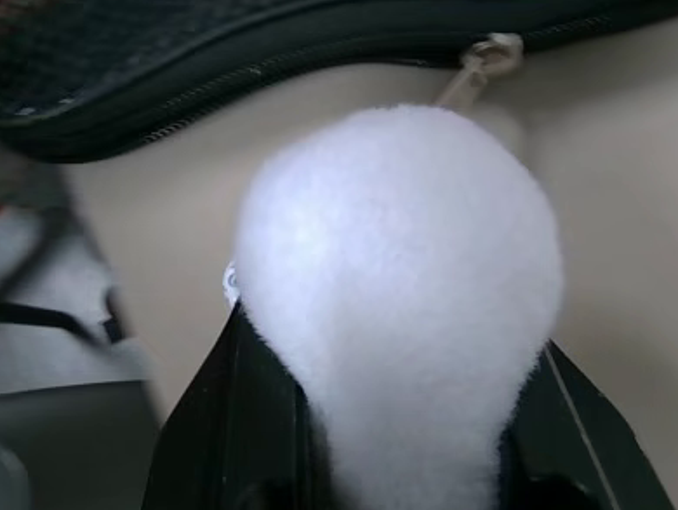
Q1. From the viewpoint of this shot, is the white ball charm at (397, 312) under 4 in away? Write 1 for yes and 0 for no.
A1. 1

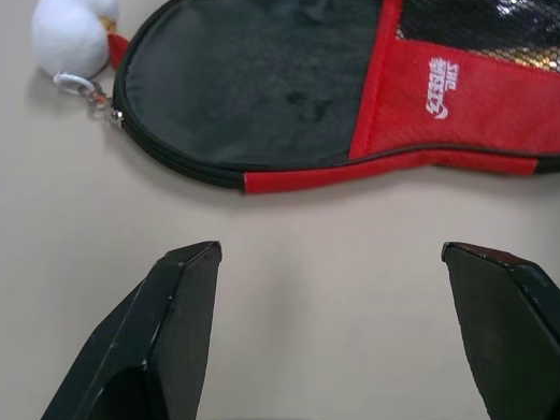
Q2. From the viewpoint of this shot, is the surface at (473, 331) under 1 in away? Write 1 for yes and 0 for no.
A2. 0

